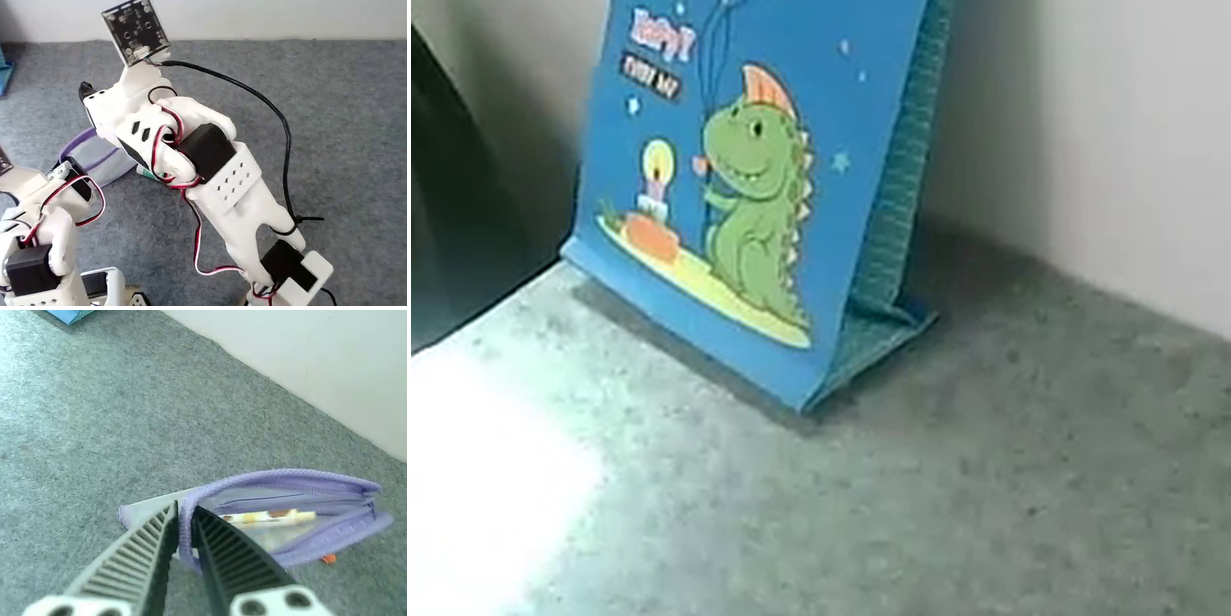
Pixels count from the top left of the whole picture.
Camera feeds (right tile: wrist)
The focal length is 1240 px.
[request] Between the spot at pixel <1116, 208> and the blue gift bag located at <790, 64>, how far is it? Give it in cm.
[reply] 15.3 cm
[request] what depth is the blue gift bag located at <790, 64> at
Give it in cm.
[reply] 53.5 cm
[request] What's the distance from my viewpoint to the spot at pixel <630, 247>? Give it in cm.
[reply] 61.8 cm
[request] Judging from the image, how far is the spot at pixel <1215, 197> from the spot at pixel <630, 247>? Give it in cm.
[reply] 27.8 cm
